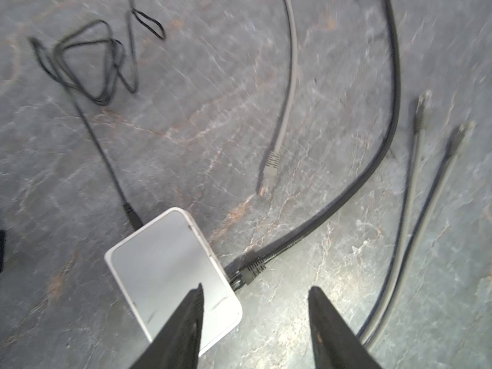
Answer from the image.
Sweeping a vertical line from the image's left edge toward its right, would it reach the switch @ [171, 273] before the ribbed black plug @ [251, 271]?
yes
Suppose someone exchanges the positions of the ribbed black plug @ [251, 271] and the switch @ [171, 273]; where would the ribbed black plug @ [251, 271] sit relative to the switch @ [171, 273] in the photo, left or right?
left
